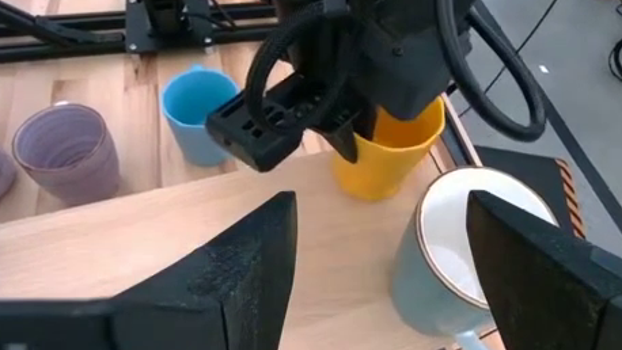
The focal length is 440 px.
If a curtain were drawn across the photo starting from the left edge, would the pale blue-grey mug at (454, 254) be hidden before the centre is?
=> No.
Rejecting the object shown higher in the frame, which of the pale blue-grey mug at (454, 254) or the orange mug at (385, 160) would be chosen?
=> The pale blue-grey mug.
